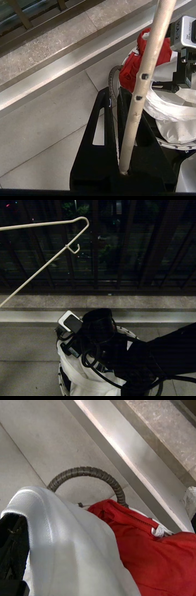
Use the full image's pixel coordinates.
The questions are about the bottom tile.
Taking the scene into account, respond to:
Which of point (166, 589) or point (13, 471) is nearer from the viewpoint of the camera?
point (166, 589)

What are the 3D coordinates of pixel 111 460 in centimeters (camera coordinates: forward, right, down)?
(66.4, 4.9, -13.3)

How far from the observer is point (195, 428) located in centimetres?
41.0

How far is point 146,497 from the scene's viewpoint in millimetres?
618

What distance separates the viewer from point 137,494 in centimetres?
64.9

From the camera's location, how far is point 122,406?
17.10 inches

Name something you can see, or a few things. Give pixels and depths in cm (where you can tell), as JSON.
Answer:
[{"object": "dark loop handle", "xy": [92, 475]}, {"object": "garment", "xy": [63, 543]}, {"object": "red cloth", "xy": [161, 555], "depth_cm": 23.1}]

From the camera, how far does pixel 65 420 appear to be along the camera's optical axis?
702 millimetres

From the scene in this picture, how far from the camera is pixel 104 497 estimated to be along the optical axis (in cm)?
63.8

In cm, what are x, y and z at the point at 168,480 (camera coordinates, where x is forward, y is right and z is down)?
(49.4, 18.6, -4.6)

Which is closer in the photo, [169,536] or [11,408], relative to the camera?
[169,536]

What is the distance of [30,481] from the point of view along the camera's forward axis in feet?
2.056

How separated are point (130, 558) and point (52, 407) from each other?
67.5 centimetres

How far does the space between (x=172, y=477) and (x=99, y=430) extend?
29.4cm

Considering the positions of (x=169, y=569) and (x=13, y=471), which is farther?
(x=13, y=471)

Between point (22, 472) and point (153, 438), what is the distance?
1.450 ft

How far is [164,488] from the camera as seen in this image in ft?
1.736

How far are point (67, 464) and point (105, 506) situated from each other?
1.384 feet
